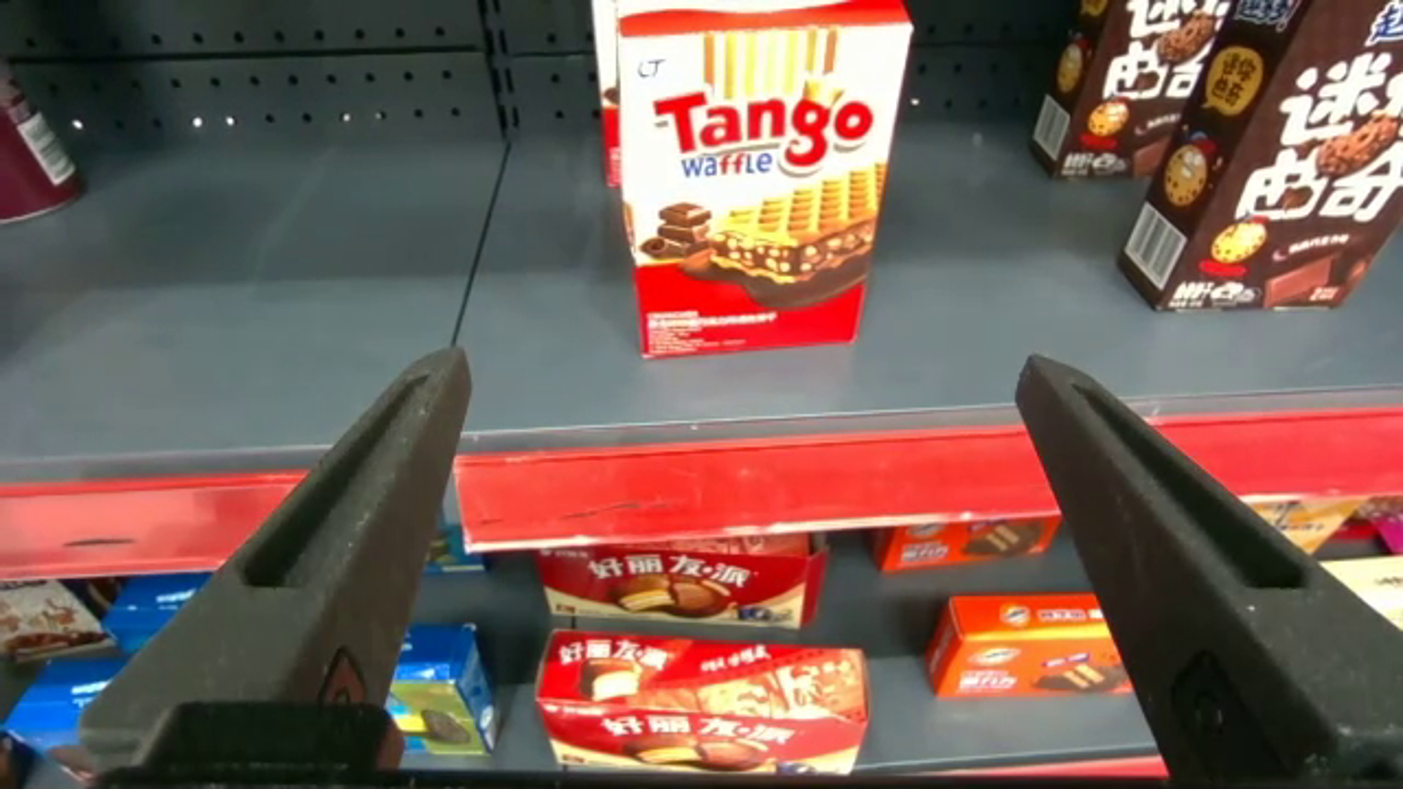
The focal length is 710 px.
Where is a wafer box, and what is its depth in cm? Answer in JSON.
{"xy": [761, 79], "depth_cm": 23.9}
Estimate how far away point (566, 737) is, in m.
0.505
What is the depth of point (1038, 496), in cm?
29.3
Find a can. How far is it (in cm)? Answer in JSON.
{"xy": [40, 185], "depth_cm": 39.0}
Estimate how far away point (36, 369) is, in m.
0.312
